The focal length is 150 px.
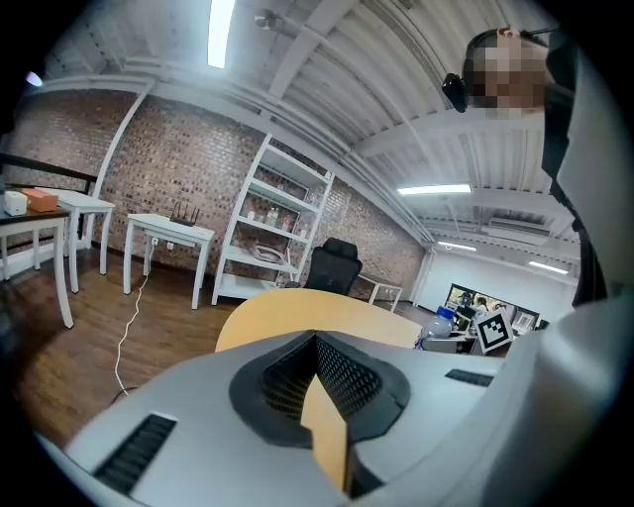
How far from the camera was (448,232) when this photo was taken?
3319mm

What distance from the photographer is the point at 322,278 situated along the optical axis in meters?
1.378

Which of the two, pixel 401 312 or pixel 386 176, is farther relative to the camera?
pixel 401 312

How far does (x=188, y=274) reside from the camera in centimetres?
165.3

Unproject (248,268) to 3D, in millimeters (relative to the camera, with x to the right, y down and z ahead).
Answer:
(-977, 220, 2094)

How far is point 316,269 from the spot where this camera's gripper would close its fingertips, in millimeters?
1285

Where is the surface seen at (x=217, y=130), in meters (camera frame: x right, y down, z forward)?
(-1.300, -1.660, 1.455)

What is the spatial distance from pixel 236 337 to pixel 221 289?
4.784 ft

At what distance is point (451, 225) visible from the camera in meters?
3.095

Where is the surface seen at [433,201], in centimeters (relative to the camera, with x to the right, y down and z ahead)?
(255.9, -113.4, 265.0)

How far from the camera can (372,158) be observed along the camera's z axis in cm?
237.5

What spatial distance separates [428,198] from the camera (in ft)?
8.656

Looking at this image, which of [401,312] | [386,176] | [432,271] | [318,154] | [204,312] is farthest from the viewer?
[432,271]

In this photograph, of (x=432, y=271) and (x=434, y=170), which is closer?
(x=434, y=170)

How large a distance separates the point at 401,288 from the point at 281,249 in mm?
2751

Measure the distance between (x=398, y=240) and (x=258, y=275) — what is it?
12.208 ft

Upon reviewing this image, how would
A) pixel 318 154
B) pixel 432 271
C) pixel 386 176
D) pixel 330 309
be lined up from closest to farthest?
pixel 330 309
pixel 318 154
pixel 386 176
pixel 432 271

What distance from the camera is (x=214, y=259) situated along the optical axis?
72.57 inches

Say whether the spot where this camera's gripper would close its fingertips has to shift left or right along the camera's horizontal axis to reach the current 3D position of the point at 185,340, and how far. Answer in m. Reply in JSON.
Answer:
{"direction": "left", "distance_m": 0.963}

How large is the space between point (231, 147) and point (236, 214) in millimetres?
1156

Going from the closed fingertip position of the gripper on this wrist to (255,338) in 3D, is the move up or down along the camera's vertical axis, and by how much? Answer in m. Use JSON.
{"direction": "down", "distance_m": 0.150}

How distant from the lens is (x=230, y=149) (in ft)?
5.302

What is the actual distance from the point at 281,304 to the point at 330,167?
2491mm

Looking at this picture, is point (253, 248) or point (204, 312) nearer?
point (204, 312)

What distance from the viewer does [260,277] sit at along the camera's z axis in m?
2.208

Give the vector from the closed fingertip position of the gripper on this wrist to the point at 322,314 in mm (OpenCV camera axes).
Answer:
(23, 194, 476)

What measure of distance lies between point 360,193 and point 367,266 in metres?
1.661
